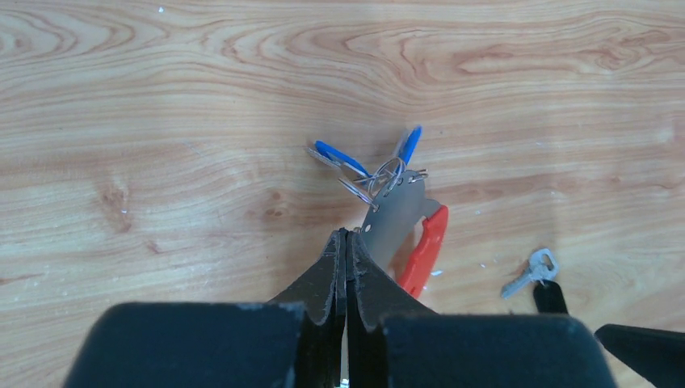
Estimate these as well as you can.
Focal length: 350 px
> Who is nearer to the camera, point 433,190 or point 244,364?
point 244,364
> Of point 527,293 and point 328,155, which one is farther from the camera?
point 527,293
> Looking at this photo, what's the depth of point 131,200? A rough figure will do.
0.20 m
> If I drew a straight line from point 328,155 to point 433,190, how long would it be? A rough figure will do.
0.08 m
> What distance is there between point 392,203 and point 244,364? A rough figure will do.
0.17 m
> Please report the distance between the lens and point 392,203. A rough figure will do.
0.20 m
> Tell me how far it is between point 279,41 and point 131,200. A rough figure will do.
0.13 m
